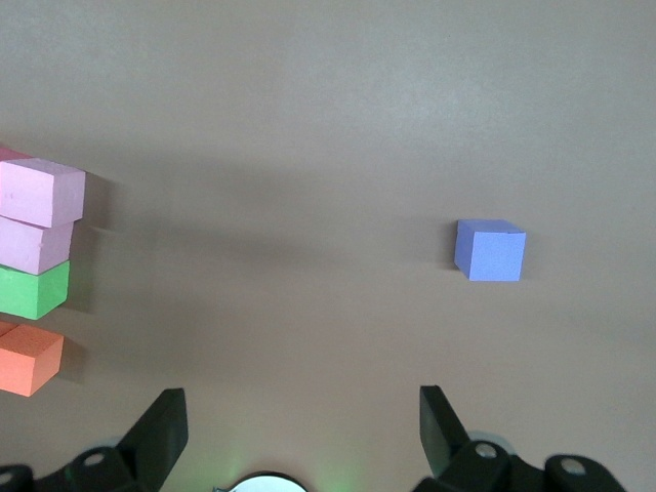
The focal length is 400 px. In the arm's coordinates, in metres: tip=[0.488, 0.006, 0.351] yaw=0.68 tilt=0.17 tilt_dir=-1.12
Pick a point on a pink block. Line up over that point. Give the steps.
Pink block: at (42, 192)
Where the gripper would land: (329, 217)
Gap right in the picture ≈ -0.321 m
Gap up in the picture ≈ 0.044 m
Picture right, in the arm's axes = (cos(yaw), sin(yaw)) = (cos(0.68), sin(0.68)) = (0.778, 0.629)
Picture up, in the arm's axes = (-sin(yaw), cos(yaw)) = (-0.629, 0.778)
Move = gap right · picture right + gap up · picture up = -0.321 · (0.778, 0.629) + 0.044 · (-0.629, 0.778) = (-0.277, -0.168) m
Target = tip + move = (0.488, 0.006) + (-0.277, -0.168) = (0.211, -0.162) m
Length of the move = √((-0.277)² + (-0.168)²) = 0.324 m
Lined up before the move (within 0.02 m)? 0.324 ≥ 0.02, so no
